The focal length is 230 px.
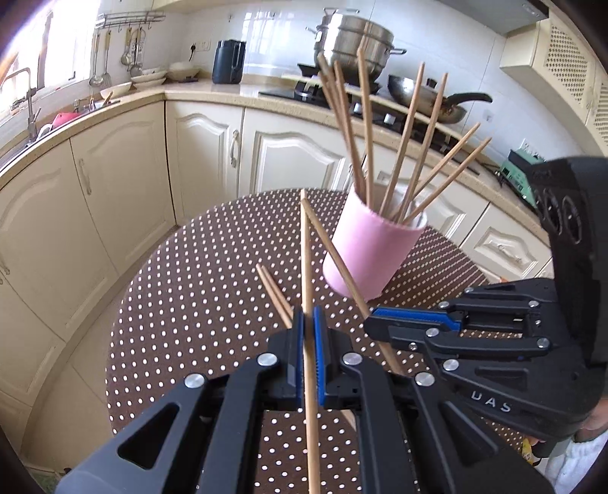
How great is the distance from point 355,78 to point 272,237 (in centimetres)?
68.7

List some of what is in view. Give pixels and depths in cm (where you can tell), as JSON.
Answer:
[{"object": "steel pot", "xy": [353, 38]}, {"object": "wok", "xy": [429, 99], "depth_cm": 53.8}, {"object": "pink cup", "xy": [370, 252], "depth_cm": 20.7}, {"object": "sink", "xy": [26, 147]}, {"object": "dark kettle", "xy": [227, 61], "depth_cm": 71.9}, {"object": "round brown polka-dot table", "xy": [198, 288], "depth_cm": 22.5}]

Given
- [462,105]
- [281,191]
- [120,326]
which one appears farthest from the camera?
[462,105]

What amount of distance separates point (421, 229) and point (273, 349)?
0.167 m

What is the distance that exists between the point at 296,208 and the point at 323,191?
0.080 m

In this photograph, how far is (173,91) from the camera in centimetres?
63.5

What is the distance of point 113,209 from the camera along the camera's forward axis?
26.04 inches

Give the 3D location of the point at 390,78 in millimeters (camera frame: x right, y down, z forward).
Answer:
(295, -617, 606)

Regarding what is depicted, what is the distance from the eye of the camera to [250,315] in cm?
21.9

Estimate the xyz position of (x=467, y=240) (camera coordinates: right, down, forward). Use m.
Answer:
(0.534, -0.047, 0.638)

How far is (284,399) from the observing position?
0.065 meters

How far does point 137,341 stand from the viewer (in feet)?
0.549

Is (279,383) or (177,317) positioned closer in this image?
(279,383)

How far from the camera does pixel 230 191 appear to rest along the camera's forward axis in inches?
34.17

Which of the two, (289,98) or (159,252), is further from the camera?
(289,98)

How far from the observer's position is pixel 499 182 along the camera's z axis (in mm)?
601

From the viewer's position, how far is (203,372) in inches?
6.65

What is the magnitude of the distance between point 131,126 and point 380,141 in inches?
33.55
